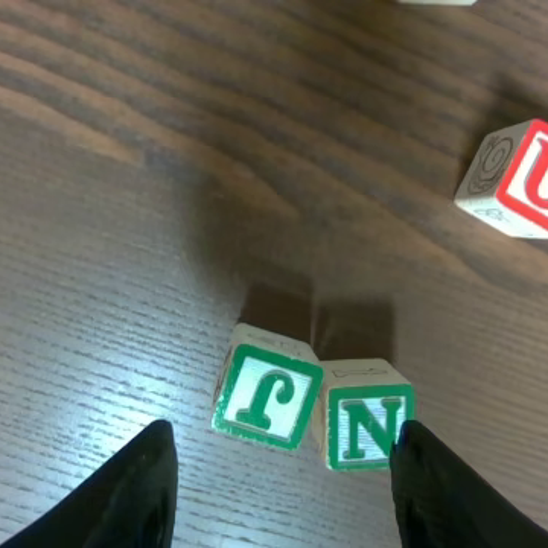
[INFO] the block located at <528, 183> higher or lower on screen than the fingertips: Higher.
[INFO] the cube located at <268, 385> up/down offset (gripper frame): 29 mm down.
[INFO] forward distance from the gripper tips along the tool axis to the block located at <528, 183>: 87 mm.
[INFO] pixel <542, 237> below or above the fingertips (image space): Above.
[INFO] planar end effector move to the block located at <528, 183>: 82 mm right and 28 mm up.
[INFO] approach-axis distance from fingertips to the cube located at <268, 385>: 56 mm.
